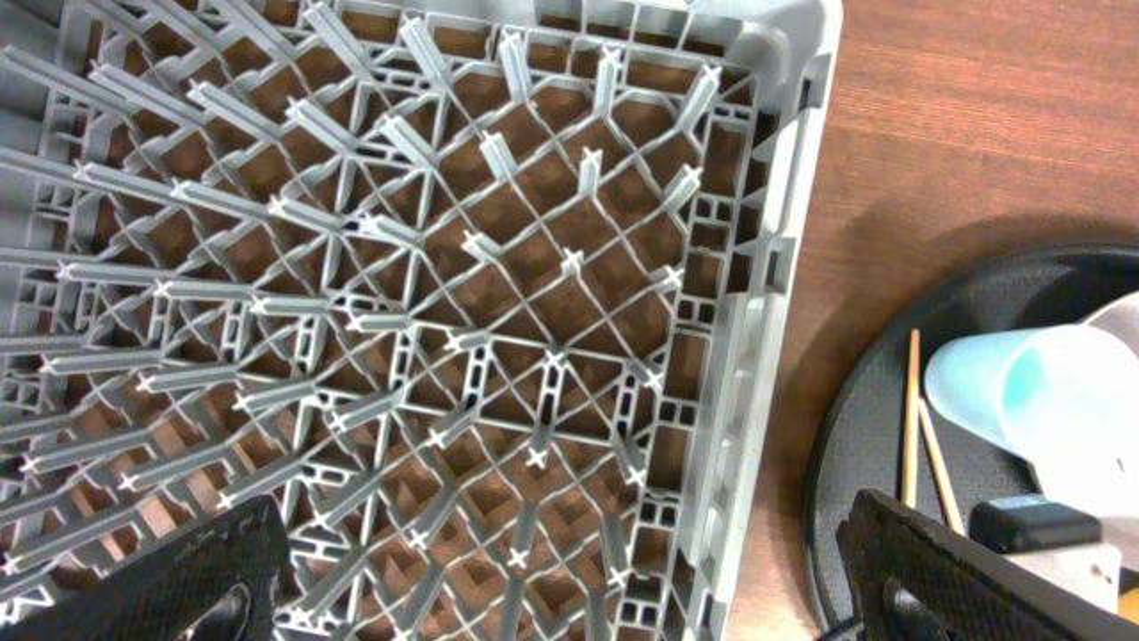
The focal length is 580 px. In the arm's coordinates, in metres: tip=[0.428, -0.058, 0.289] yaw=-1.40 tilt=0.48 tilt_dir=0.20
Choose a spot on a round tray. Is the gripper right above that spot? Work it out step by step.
Round tray: pixel (1038, 287)
Going straight down, the gripper lands at: (575, 382)
Offset right in the picture ≈ 0.303 m
Offset up in the picture ≈ 0.068 m
Picture right, in the arm's axes = (cos(yaw), sin(yaw)) = (cos(-1.40), sin(-1.40)) = (0.170, -0.985)
Picture up, in the arm's axes = (-sin(yaw), cos(yaw)) = (0.985, 0.170)
Move = offset right · picture right + offset up · picture up = 0.303 · (0.170, -0.985) + 0.068 · (0.985, 0.170) = (0.118, -0.287) m
Goal = tip + move = (0.428, -0.058) + (0.118, -0.287) = (0.546, -0.345) m
Distance to move = √(0.118² + (-0.287)²) = 0.310 m
Lined up (within 0.02 m)? 0.310 ≥ 0.02, so no
